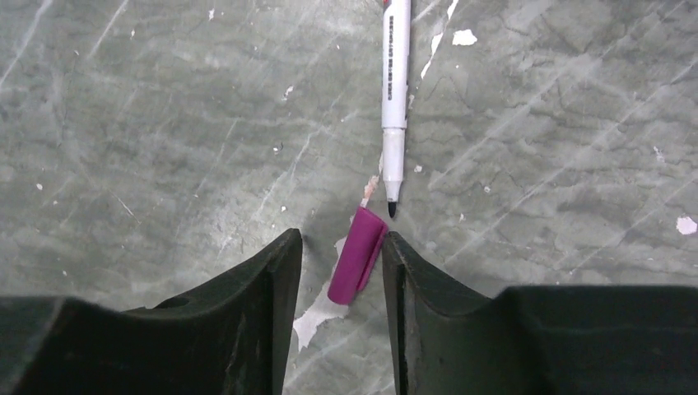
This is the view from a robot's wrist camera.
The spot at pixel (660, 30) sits 12.9 cm from the camera.
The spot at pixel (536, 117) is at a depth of 13.9 cm.
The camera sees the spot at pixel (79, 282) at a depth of 17.8 cm.
